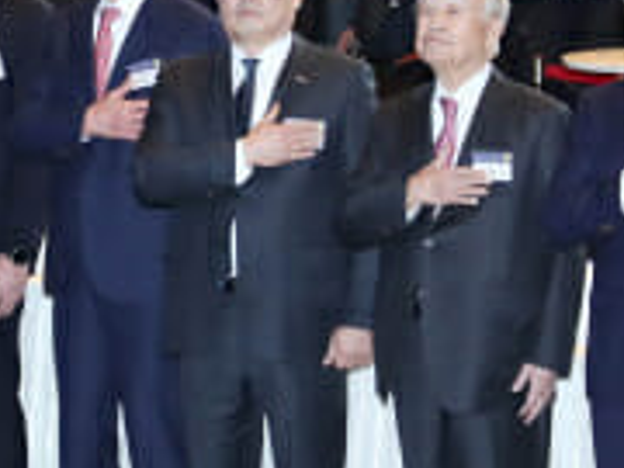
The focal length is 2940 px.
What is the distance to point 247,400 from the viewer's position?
580cm

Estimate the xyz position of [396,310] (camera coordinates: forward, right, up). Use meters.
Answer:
(5.54, 0.16, -0.14)

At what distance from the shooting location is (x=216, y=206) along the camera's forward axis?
5719mm

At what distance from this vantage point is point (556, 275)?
5536 mm

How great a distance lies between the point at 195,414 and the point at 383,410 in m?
0.39

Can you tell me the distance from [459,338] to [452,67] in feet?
1.67

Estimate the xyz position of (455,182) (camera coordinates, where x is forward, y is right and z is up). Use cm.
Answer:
(537, 26, 9)

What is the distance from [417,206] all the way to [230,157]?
0.40 meters

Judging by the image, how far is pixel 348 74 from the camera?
575 centimetres

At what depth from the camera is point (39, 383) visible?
656cm

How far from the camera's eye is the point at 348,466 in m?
6.02

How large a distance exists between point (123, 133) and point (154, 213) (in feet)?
0.64

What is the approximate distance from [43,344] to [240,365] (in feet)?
3.02

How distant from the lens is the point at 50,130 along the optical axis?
604cm

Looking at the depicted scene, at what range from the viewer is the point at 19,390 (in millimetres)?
6453

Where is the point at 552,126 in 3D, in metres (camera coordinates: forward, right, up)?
(5.51, 0.45, 0.20)

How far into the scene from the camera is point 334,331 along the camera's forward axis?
18.7ft
